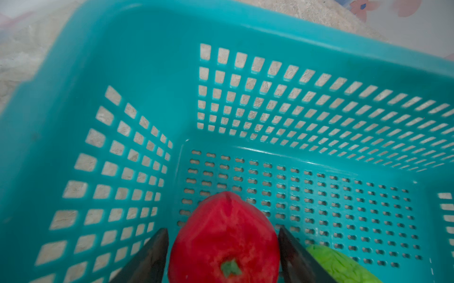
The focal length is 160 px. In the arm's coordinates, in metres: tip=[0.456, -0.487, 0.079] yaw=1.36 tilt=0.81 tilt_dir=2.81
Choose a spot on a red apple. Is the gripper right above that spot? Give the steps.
Red apple: at (224, 242)
Where the gripper would land: (224, 233)
Gap right in the picture ≈ -0.003 m
Gap up in the picture ≈ -0.002 m
Picture right, in the arm's axes = (cos(yaw), sin(yaw)) = (cos(1.36), sin(1.36)) = (0.209, 0.978)
Picture up, in the arm's axes = (-sin(yaw), cos(yaw)) = (-0.978, 0.209)
Move = gap right × picture right + gap up × picture up = -0.003 × (0.209, 0.978) + (-0.002) × (-0.978, 0.209) = (0.001, -0.003) m
Target = tip + move = (0.456, -0.487) + (0.001, -0.003) = (0.457, -0.490) m
Length of the move = √(0.001² + (-0.003)²) = 0.003 m
Lined up (within 0.02 m)? 0.003 < 0.02, so yes
